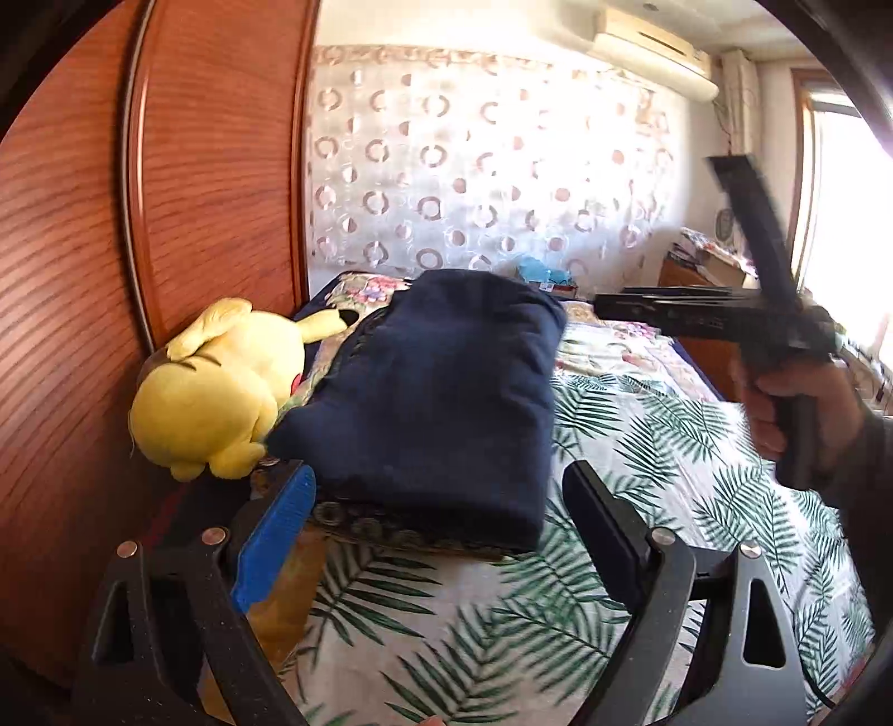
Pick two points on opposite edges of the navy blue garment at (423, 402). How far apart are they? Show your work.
Real span ≈ 16.0 cm
Edge pixels: (315, 390), (553, 418)
Span in pixels = √((553 - 315)² + (418 - 390)²) = 240 px
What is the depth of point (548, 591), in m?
0.187
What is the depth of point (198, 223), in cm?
53.9
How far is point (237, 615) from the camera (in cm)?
4.5
